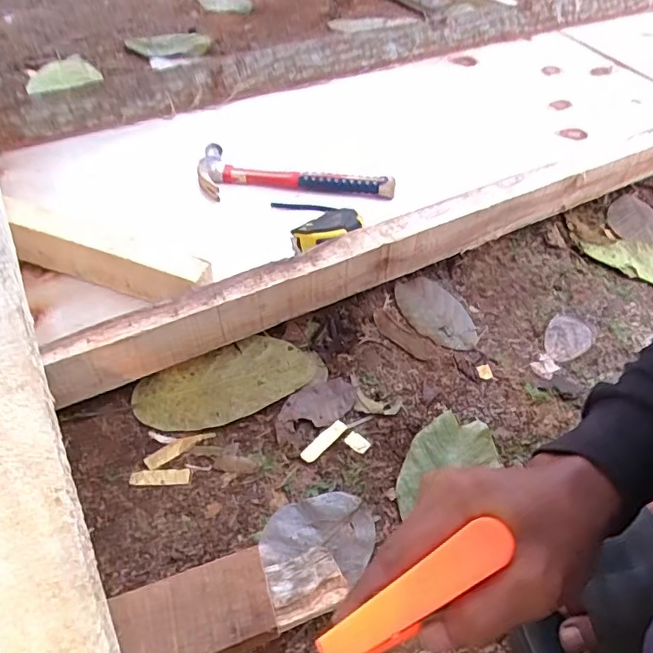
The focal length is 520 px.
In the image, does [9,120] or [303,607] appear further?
[9,120]

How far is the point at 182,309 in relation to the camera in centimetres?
49.5

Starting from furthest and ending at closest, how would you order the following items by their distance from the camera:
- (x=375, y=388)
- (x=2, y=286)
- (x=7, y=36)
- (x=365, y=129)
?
(x=7, y=36)
(x=365, y=129)
(x=375, y=388)
(x=2, y=286)

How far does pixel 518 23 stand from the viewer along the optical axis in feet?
3.564

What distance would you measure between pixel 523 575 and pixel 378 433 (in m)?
0.293

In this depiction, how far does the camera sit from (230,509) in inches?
18.54

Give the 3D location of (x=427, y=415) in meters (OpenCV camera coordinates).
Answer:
(0.105, 0.092, 0.544)

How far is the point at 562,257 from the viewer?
28.47 inches

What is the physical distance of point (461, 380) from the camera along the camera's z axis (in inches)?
22.68

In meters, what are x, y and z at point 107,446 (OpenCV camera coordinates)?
(-0.212, 0.117, 0.509)

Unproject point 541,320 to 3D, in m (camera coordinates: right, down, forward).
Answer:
(0.261, -0.007, 0.637)

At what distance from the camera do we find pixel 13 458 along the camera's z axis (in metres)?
0.361

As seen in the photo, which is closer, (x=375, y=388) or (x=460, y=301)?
(x=375, y=388)

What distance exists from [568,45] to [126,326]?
1080 millimetres

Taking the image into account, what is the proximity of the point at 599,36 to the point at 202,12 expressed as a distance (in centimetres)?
97.9

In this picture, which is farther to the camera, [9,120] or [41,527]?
[9,120]

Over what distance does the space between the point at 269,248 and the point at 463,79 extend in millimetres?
565

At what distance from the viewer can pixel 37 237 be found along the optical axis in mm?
562

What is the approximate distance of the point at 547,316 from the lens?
64.2cm

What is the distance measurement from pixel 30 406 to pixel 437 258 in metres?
0.461

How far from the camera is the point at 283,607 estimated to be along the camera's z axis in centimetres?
38.4

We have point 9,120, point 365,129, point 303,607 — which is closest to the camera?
point 303,607

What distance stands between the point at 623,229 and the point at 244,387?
601 mm
